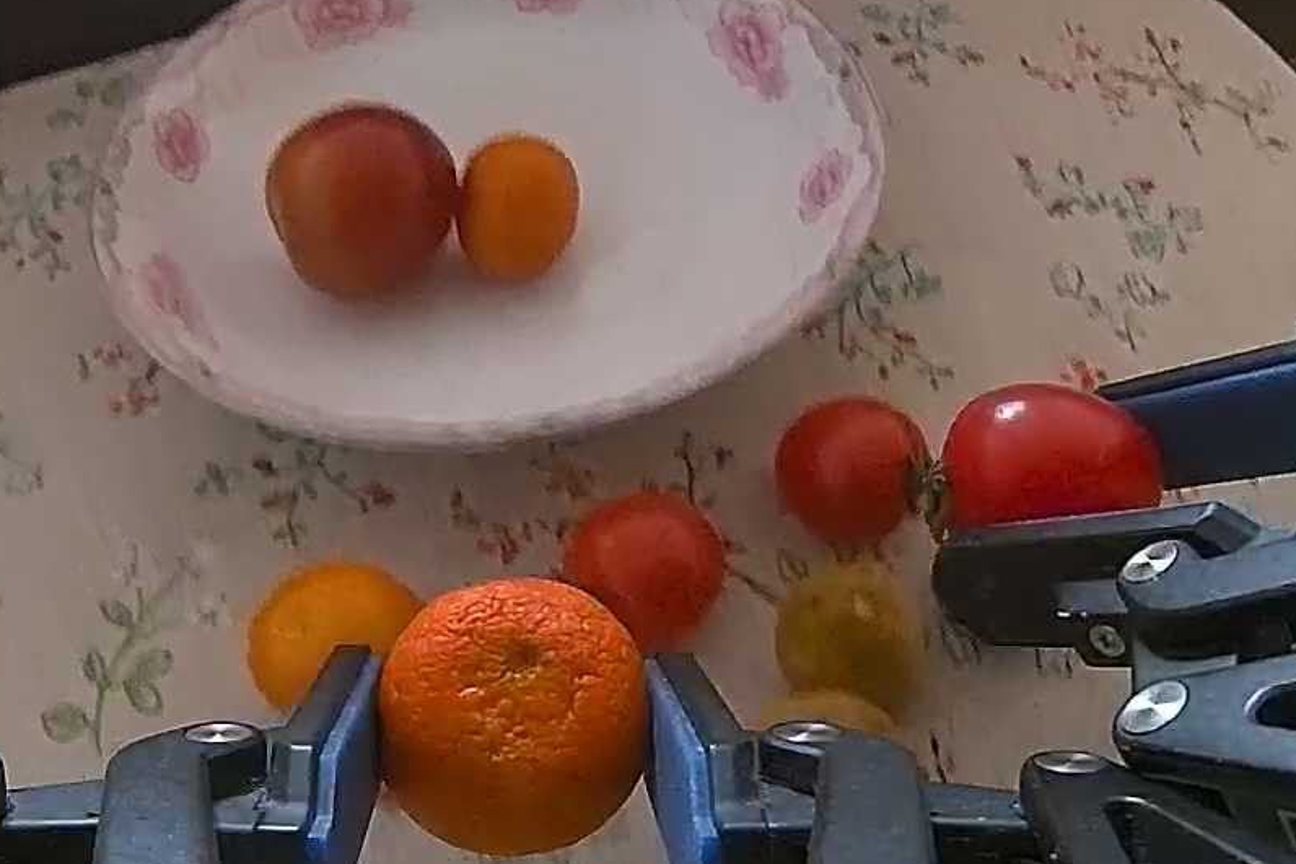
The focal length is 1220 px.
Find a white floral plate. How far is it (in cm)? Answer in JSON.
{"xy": [691, 375], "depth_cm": 22.1}
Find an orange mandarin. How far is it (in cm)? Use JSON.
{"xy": [515, 711], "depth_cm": 13.4}
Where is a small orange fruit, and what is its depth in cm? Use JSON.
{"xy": [520, 207], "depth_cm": 25.7}
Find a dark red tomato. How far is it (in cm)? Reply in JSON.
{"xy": [360, 196], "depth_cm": 25.2}
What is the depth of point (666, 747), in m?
0.126
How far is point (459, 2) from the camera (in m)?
0.328
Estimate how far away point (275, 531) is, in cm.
24.3
